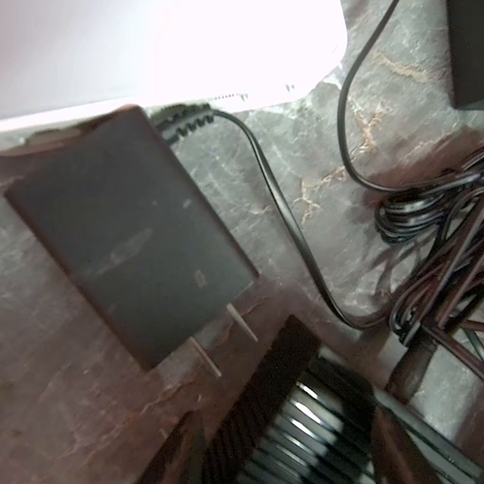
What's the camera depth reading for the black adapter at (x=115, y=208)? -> Looks like 8.2 cm.
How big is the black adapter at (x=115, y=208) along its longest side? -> Roughly 4.8 cm.
